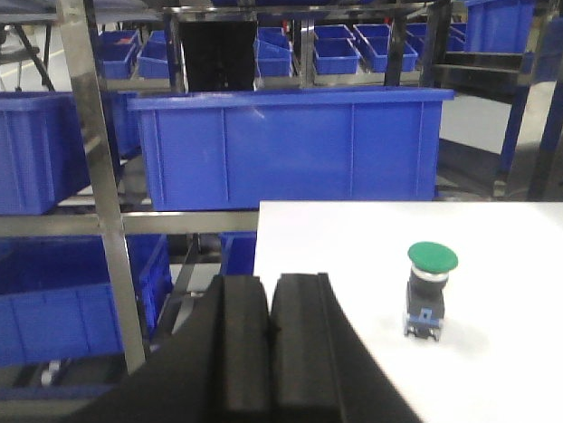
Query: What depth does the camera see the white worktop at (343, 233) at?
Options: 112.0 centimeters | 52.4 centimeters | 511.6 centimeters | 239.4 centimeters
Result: 52.4 centimeters
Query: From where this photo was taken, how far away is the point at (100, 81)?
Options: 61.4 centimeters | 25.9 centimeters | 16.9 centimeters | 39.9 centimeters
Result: 61.4 centimeters
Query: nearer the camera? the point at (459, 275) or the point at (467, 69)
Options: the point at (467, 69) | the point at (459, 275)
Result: the point at (459, 275)
